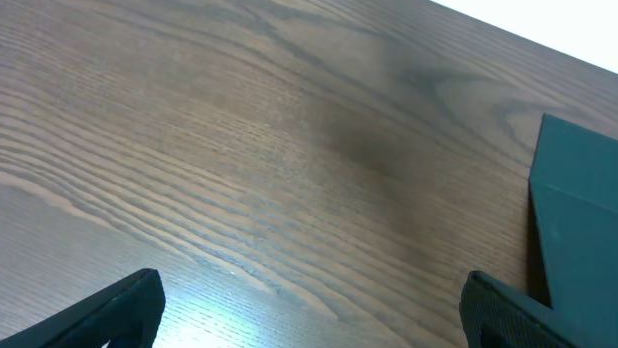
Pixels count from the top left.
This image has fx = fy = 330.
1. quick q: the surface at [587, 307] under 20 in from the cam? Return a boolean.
True
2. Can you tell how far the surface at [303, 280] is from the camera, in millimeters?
298 mm.
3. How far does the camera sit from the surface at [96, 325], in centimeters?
6.8 cm.
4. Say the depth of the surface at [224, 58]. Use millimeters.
335 mm.
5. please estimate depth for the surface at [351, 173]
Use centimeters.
32.1 cm.
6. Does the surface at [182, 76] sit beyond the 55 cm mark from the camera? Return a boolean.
False
